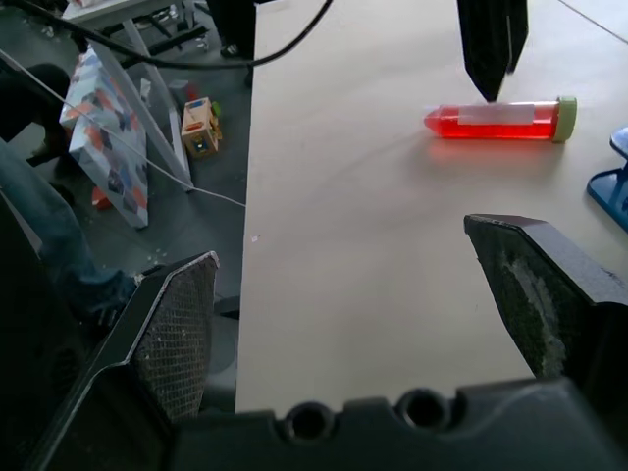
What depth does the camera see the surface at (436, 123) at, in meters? Around 0.328 m.
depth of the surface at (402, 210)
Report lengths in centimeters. The camera is 29.9 cm from the surface at (402, 210).
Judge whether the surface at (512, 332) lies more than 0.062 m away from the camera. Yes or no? Yes.
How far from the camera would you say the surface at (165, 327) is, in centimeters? Approximately 7.1 cm.
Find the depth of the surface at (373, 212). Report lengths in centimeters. Estimated at 30.3 cm.
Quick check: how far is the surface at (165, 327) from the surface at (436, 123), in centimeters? Roughly 31.1 cm.
